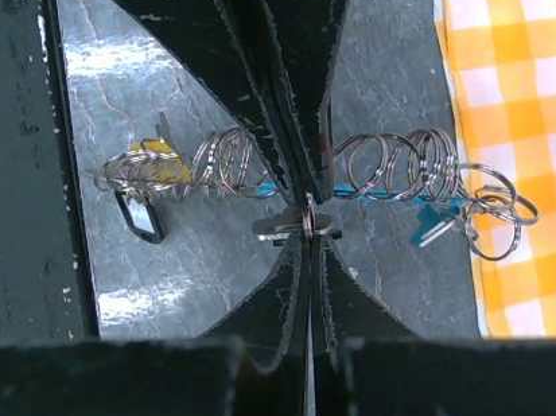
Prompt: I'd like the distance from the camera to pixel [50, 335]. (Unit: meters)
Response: The depth is 0.306 meters.

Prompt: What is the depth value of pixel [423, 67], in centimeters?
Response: Roughly 31.8 centimeters.

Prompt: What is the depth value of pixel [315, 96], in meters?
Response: Estimated at 0.107 meters.

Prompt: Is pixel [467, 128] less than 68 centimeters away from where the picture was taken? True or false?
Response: true

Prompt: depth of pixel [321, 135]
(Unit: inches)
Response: It's roughly 4.7 inches from the lens.

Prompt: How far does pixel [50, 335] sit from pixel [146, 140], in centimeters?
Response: roughly 12.1 centimeters

